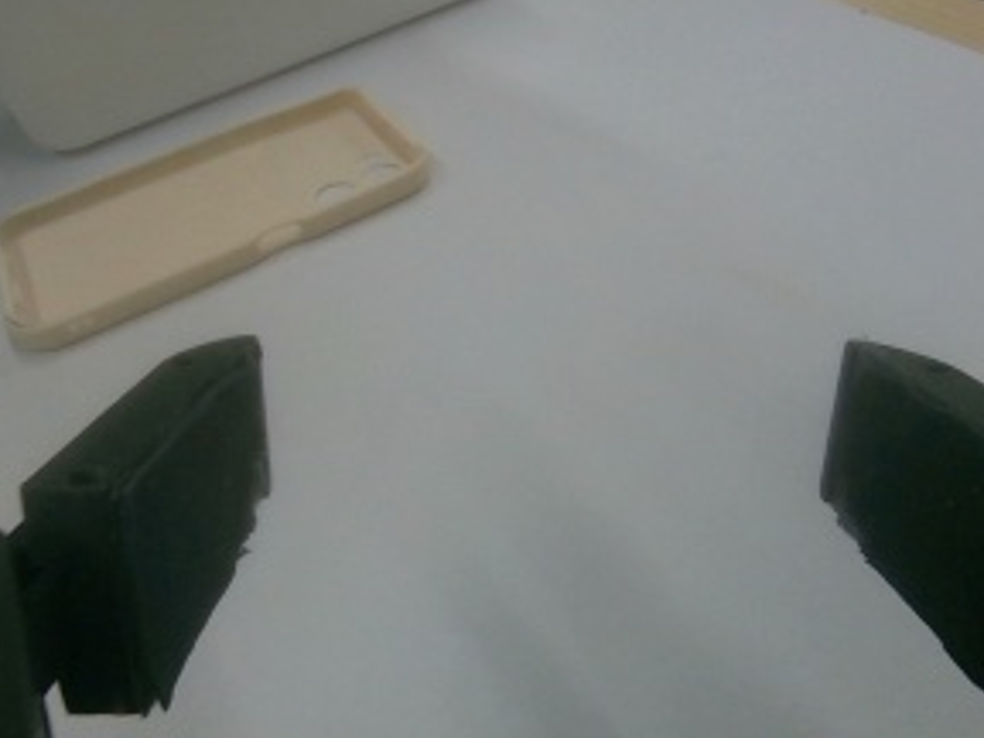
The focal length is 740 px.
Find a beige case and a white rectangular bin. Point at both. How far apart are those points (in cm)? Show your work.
Beige case: at (117, 247), depth ≈ 28.8 cm
White rectangular bin: at (117, 15), depth ≈ 31.0 cm
Offset across the image ≈ 10.1 cm
Depth offset = 31.0 - 28.8 = 2.2 cm
Straight-line distance = √(offset across the image² + depth offset²) = √(10.1² + 2.2²) = 10.3 cm
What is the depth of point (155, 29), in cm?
32.1
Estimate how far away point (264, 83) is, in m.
0.365
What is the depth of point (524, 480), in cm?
20.8
